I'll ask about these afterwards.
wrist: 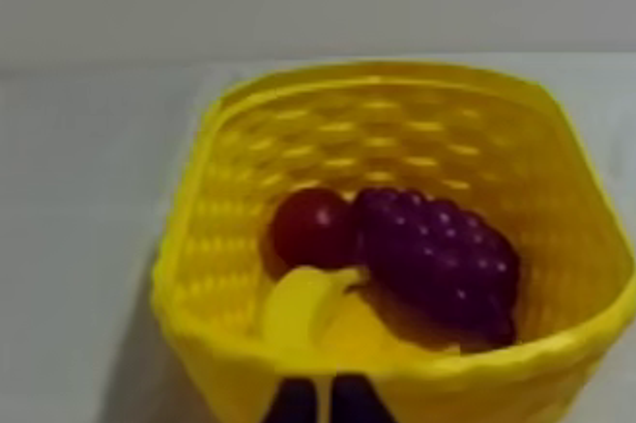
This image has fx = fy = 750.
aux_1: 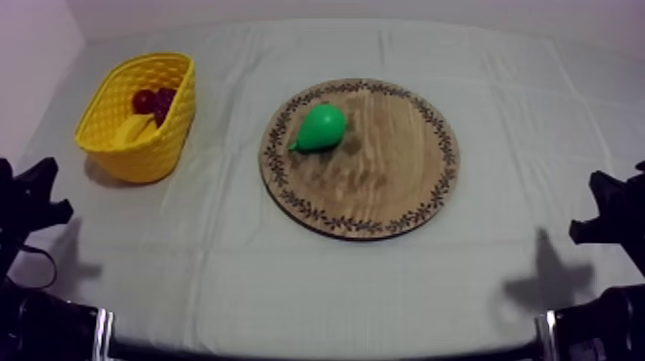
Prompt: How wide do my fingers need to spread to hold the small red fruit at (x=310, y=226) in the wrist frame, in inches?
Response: 1.8

